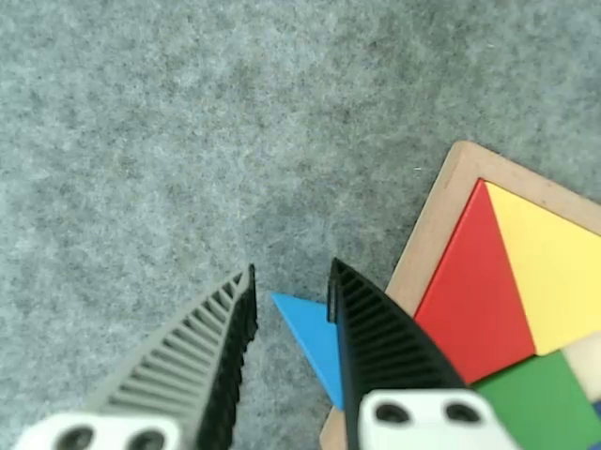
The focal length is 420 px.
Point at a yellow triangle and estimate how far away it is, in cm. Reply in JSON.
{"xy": [554, 253], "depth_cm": 15.1}
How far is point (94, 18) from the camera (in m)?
0.14
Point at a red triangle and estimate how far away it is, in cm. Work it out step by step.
Pixel: (470, 311)
Edges: (424, 296), (510, 270)
Size in pixels = sqrt((510 - 424)**2 + (296 - 270)**2) = 90 px
Physical size ~ 3.2 cm
Distance = focal length * physical size / size in pixels = 420 * 3.2 / 90 = 14.9 cm
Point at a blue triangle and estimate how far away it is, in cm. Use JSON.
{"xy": [305, 316], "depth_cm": 14.4}
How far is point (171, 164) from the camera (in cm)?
14.2
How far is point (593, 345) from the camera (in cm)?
16.4
